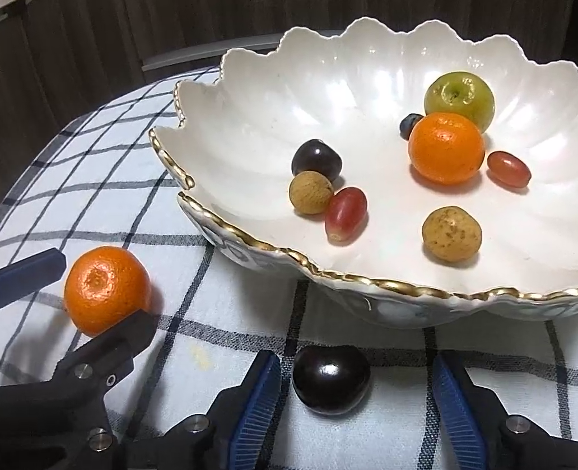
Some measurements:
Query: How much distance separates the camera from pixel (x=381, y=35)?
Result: approx. 25.6 cm
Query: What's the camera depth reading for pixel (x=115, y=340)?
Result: approx. 11.8 cm
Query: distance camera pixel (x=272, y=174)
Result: approx. 20.7 cm
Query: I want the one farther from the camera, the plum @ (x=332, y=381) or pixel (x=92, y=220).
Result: pixel (x=92, y=220)
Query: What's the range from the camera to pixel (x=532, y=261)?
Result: approx. 13.0 cm
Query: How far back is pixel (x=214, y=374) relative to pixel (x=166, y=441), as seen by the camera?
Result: approx. 6.7 cm
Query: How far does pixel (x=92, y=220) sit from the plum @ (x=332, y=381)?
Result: approx. 20.9 cm
